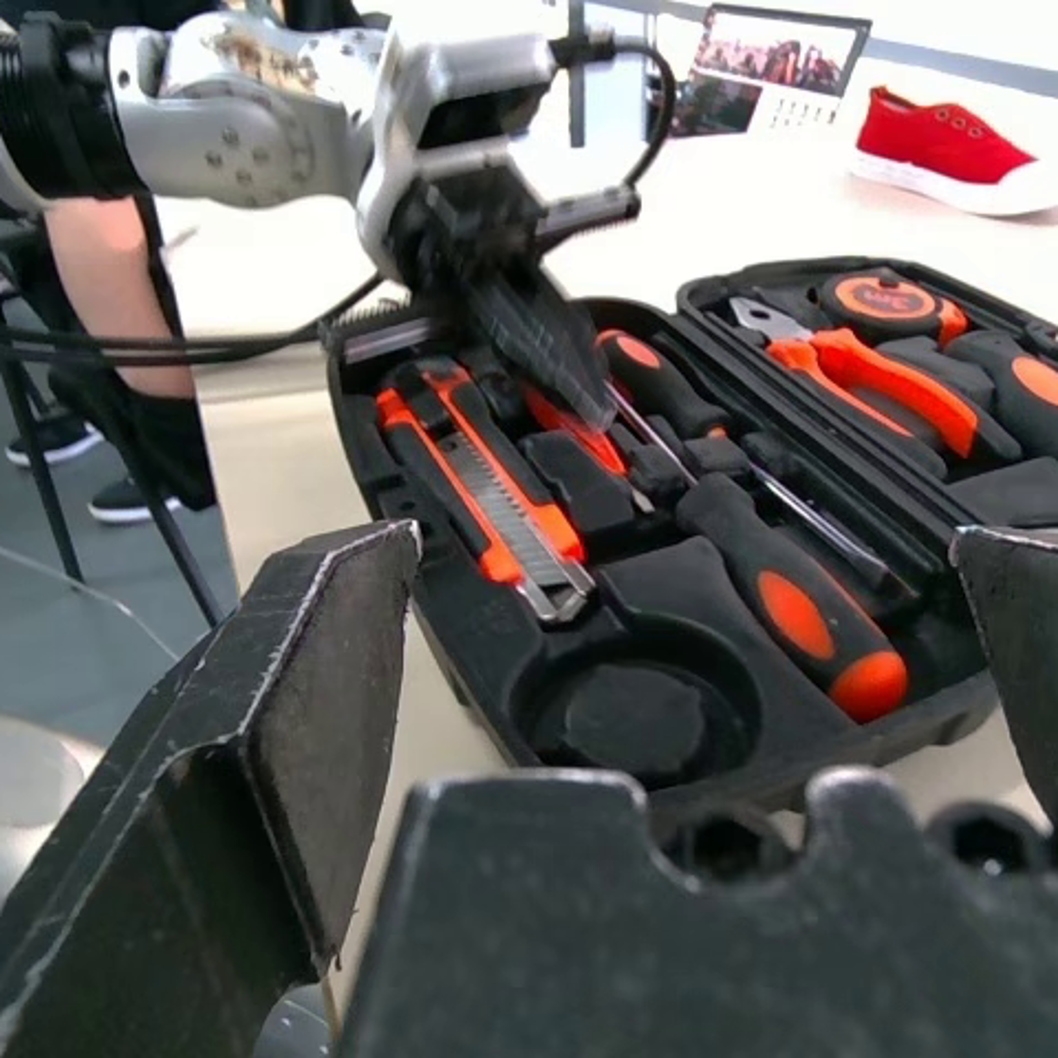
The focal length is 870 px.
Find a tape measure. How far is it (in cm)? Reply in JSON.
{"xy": [884, 307], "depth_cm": 38.5}
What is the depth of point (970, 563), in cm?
10.1
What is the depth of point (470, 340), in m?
0.31
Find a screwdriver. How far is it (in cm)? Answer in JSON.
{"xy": [829, 638], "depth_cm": 22.2}
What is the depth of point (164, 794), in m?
0.06
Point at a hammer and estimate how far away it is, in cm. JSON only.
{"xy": [1054, 419], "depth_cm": 31.1}
